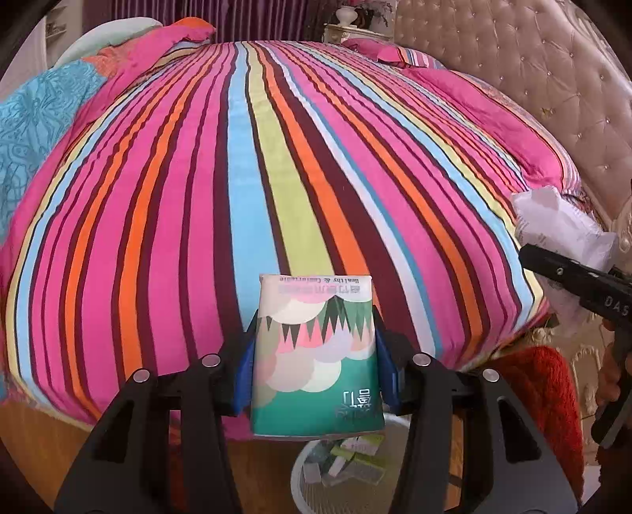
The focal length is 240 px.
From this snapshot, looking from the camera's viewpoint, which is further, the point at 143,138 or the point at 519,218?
the point at 143,138

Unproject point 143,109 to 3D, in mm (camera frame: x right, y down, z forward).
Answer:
(-319, -274, 303)

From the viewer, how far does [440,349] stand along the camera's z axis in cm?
16.0

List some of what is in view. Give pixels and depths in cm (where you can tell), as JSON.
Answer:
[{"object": "white wrapper", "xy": [561, 233]}, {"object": "white mesh waste basket", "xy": [316, 486]}, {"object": "green tissue pack", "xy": [316, 356], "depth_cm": 8.5}, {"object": "red sleeve", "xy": [545, 395]}, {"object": "striped multicolour cover", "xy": [277, 166], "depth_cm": 23.2}, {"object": "tufted headboard", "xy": [553, 71]}]

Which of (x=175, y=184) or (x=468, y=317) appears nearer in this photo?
(x=468, y=317)

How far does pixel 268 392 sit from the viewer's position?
0.078 metres

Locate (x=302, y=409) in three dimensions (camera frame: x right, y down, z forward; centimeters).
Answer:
(-0.4, 5.5, 7.5)

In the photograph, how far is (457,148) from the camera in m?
0.342

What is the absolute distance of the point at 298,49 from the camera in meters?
0.762

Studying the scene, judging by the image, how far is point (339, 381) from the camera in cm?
8.0

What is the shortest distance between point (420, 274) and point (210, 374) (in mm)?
168

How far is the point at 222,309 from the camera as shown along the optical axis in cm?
14.8

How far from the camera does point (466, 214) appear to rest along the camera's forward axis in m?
0.238

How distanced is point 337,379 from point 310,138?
26.9 centimetres

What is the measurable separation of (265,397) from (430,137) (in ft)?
1.387

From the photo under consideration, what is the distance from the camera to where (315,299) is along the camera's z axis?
0.098 m

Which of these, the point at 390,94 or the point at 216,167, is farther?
the point at 390,94

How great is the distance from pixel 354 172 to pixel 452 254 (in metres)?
0.130
